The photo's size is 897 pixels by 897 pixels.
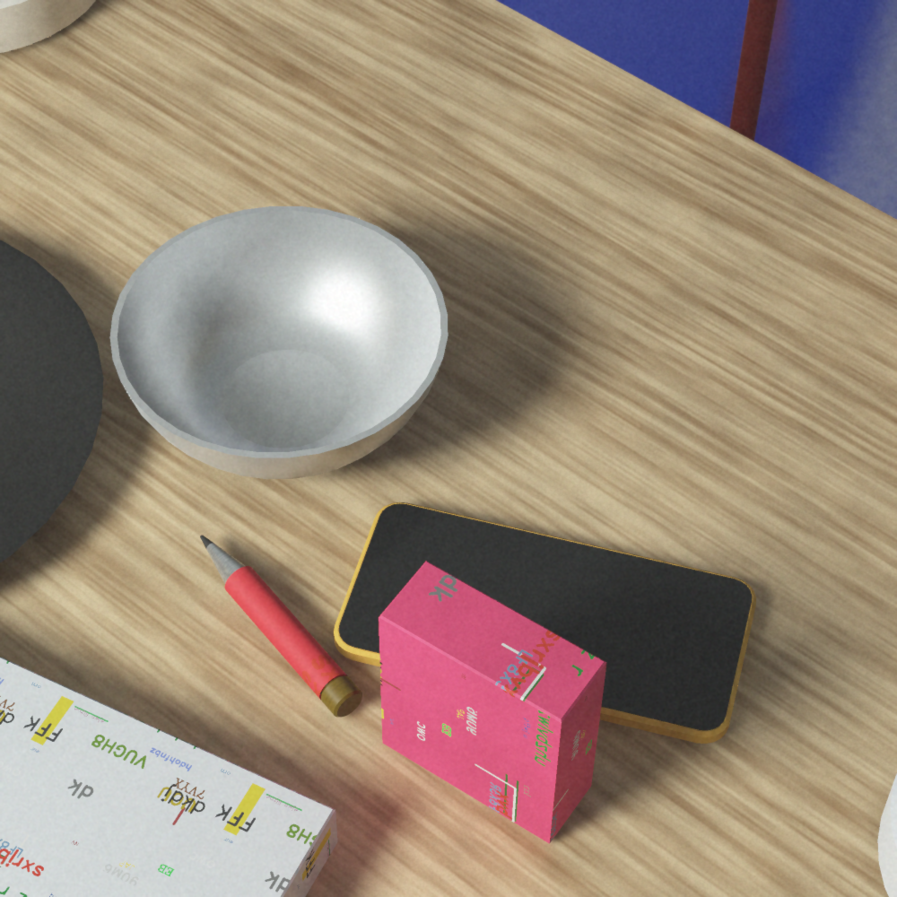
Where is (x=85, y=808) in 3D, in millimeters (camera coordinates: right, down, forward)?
(-133, 132, 768)

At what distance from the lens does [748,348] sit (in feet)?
3.100

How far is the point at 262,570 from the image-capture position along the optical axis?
2.845ft

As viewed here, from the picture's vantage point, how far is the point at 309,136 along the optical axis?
1.028 m

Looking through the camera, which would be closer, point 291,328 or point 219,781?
point 219,781

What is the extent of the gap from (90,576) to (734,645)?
264 millimetres

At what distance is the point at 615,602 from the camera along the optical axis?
84.9 centimetres

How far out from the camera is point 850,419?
92.0 cm

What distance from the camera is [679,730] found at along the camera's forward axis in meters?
0.813

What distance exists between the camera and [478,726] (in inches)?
29.87

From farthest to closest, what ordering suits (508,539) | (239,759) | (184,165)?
(184,165)
(508,539)
(239,759)

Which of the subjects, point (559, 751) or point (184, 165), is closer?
point (559, 751)

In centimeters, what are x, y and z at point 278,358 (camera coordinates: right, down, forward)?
(-7.5, -4.0, 93.3)

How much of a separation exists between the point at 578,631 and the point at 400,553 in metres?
0.081

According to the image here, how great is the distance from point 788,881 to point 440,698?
14.9 cm

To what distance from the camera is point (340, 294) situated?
3.075ft

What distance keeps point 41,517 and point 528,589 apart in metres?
0.201
